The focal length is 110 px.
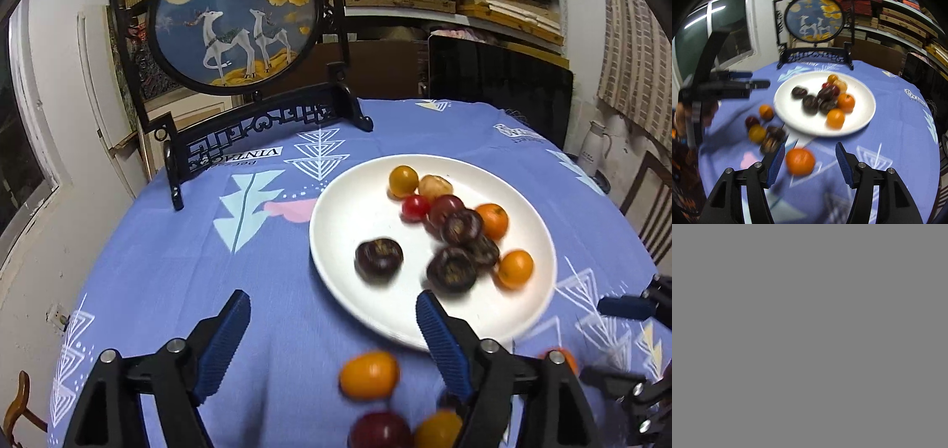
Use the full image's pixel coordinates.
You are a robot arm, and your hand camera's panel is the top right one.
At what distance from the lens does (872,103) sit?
0.23 metres

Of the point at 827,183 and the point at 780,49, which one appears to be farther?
the point at 780,49

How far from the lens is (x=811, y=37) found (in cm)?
42.4

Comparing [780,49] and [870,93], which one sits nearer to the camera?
[870,93]

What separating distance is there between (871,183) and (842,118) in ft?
0.48

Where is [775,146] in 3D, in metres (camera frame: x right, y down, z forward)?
(-0.061, 0.050, 0.171)

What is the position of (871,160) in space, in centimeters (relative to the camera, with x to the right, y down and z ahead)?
(11.1, 7.9, 16.1)

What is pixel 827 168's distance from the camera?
161mm

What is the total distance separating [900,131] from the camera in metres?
0.19

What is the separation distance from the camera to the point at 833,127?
0.20 meters

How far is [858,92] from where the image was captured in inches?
11.22

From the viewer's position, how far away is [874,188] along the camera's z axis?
0.12 meters

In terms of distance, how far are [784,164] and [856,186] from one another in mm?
135

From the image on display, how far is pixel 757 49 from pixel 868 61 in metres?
1.36

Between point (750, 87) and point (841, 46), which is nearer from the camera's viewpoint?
point (750, 87)

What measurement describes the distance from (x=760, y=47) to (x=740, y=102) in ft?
3.97

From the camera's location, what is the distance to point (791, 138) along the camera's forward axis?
8.14 inches
